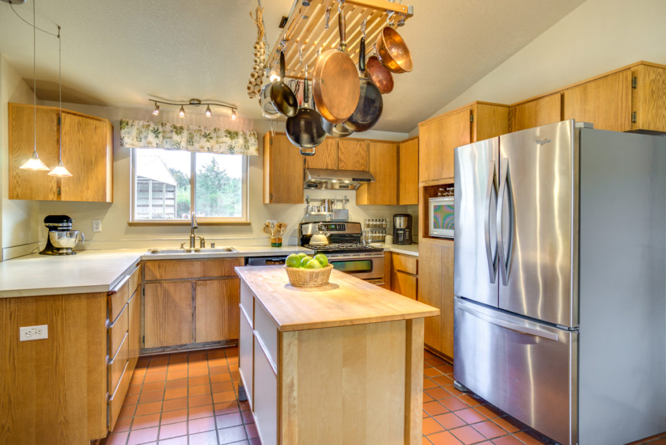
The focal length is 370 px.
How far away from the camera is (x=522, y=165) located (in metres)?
2.19

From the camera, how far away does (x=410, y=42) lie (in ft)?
10.1

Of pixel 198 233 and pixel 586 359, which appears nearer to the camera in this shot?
pixel 586 359

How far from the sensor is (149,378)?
2.87 m

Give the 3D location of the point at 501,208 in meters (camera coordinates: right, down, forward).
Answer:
(1.06, -0.09, 2.31)

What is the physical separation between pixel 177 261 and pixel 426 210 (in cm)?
239

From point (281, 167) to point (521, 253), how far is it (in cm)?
263

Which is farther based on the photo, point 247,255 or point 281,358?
point 247,255

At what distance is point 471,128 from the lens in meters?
2.95

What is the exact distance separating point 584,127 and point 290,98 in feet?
5.09

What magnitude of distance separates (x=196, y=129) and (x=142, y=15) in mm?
1469

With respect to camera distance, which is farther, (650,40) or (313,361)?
(650,40)

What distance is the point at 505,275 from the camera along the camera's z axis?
2285 mm

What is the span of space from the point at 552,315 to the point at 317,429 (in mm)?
1415

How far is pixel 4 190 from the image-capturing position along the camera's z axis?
2.81 m

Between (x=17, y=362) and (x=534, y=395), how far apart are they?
272 cm

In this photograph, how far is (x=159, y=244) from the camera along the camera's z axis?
3869mm

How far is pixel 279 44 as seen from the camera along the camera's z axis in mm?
1841

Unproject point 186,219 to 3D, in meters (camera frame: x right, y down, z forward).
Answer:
(-1.59, -0.04, 3.99)

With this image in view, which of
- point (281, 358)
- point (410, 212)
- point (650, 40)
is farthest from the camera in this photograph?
point (410, 212)

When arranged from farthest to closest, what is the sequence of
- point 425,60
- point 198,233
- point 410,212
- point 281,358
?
point 410,212, point 198,233, point 425,60, point 281,358

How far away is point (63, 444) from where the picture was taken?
186 centimetres

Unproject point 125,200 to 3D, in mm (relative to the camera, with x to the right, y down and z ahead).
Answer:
(-2130, -220, 3771)
